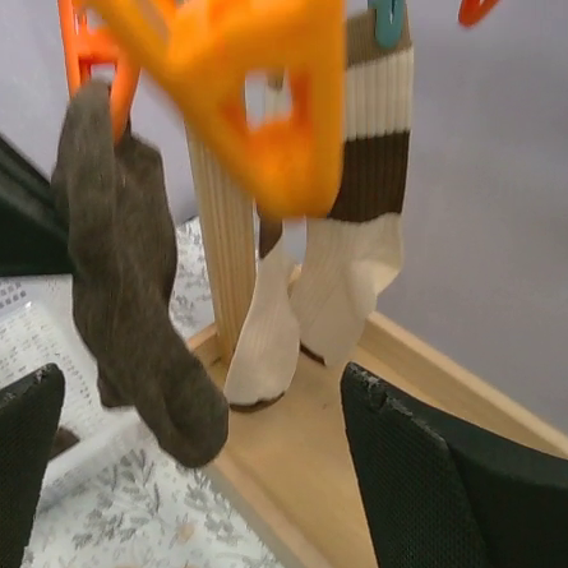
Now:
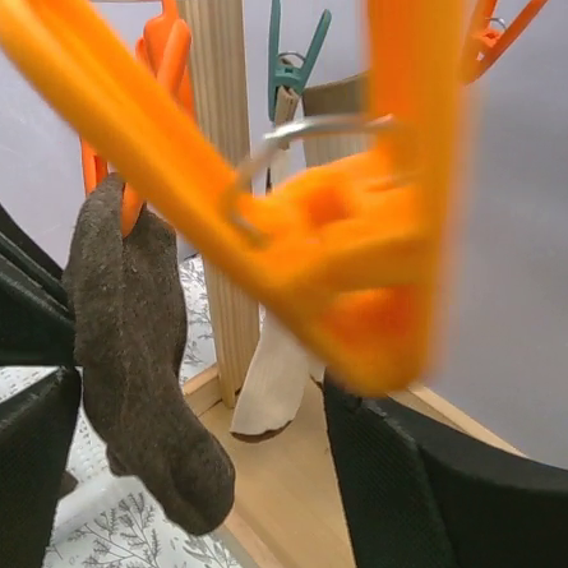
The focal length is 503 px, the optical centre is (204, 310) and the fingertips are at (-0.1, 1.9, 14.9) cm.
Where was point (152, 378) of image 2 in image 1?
[143, 296]
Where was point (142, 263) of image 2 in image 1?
[130, 178]
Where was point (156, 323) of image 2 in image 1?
[146, 241]
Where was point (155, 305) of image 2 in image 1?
[144, 222]
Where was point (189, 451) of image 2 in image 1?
[182, 378]
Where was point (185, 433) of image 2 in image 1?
[178, 359]
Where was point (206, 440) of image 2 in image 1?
[198, 368]
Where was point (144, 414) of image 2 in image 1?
[136, 332]
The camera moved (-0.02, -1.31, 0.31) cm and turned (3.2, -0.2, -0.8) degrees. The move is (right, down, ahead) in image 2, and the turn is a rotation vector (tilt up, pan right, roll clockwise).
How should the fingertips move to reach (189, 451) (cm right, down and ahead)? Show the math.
Same point in image 1: (182, 378)
Lens distortion: small
Without the rotation = (182, 378) rotated by (-3.2, 0.2, 0.8) degrees = (182, 407)
Parallax in y = 407 - 451 = -44 px
Pixels from centre = 407 - 310 = 97 px
Depth = (focal length · move down - pixels from centre · move ahead) / parallax = (503 · (-1.31) - 97 · 0.31) / (-44) = (-658.93 - 30.07) / (-44) = -689 / (-44) = 15.7 cm
Right of the camera = (x - centre x) · depth / focal length = (189 - 204) · 15.7 / 503 = -0.5 cm
Down from the camera = (y - centre y) · depth / focal length = (451 - 310) · 15.7 / 503 = 4.4 cm
From the fingertips = (right, down, depth) - fingertips = (-0.5, 4.4, 15.7) - (-0.1, 1.9, 14.9) = (-0.4, 2.5, 0.8) cm
Would closing now pinch that exact spot? no
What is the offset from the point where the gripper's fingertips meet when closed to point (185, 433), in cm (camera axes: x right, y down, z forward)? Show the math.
Same point in image 1: (178, 359)
Lens distortion: small
Without the rotation = (178, 359) rotated by (-3.2, 0.2, 0.8) degrees = (179, 387)
Parallax in y = 387 - 433 = -46 px
Pixels from centre = 387 - 310 = 77 px
Depth = (focal length · move down - pixels from centre · move ahead) / parallax = (503 · (-1.31) - 77 · 0.31) / (-46) = (-658.93 - 23.87) / (-46) = -682.8 / (-46) = 14.8 cm
Right of the camera = (x - centre x) · depth / focal length = (185 - 204) · 14.8 / 503 = -0.6 cm
Down from the camera = (y - centre y) · depth / focal length = (433 - 310) · 14.8 / 503 = 3.6 cm
From the fingertips = (right, down, depth) - fingertips = (-0.6, 3.6, 14.8) - (-0.1, 1.9, 14.9) = (-0.5, 1.7, -0.1) cm
Would closing now pinch that exact spot? maybe
